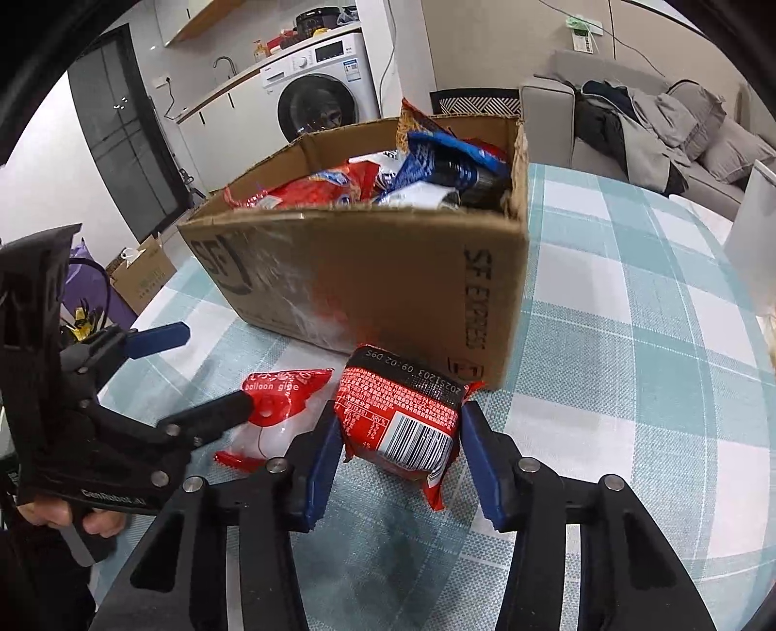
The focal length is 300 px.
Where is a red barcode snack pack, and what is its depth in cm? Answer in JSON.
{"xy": [400, 420], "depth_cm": 11.0}
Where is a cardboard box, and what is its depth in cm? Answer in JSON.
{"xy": [388, 282], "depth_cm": 12.9}
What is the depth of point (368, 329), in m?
0.169
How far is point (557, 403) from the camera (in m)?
0.167
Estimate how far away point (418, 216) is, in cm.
9.8
